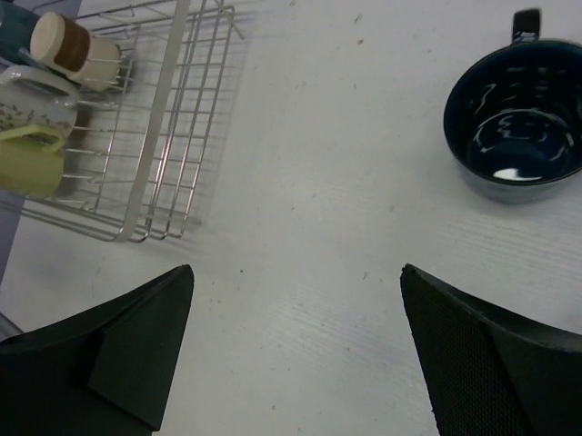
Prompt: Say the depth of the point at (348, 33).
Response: Depth: 36.4 cm.

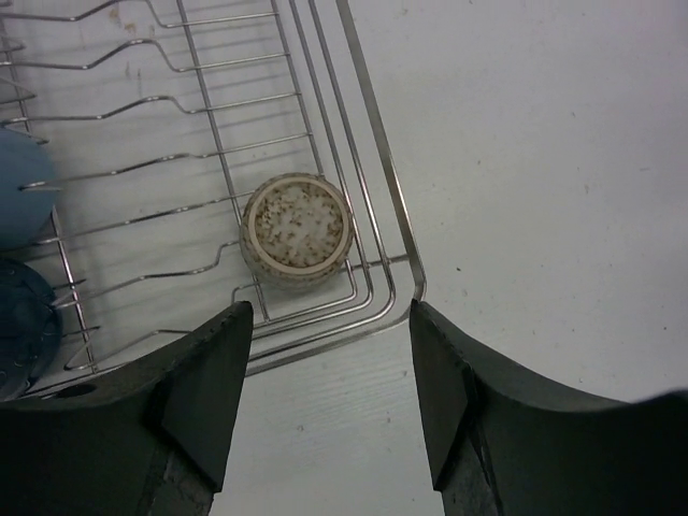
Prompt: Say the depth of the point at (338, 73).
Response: Depth: 32.1 cm.

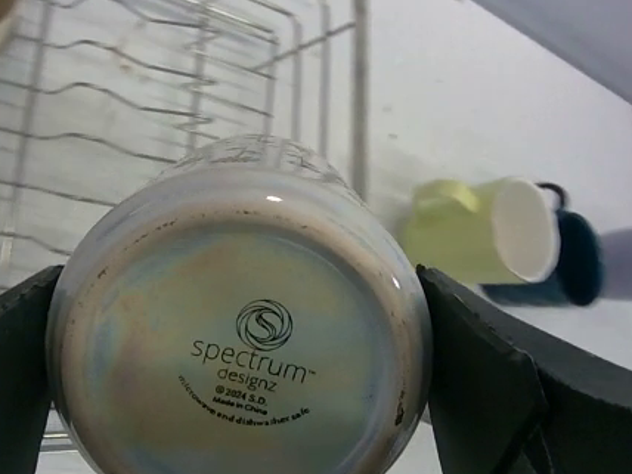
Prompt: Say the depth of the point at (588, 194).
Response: Depth: 75.4 cm.

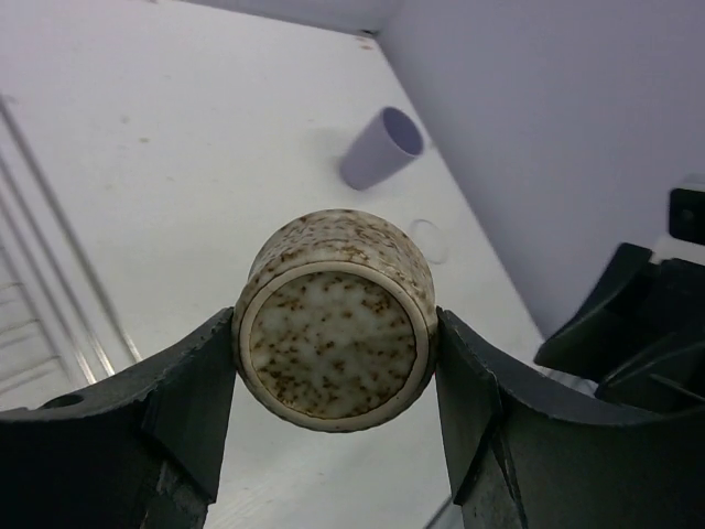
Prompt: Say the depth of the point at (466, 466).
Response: Depth: 9.9 cm.

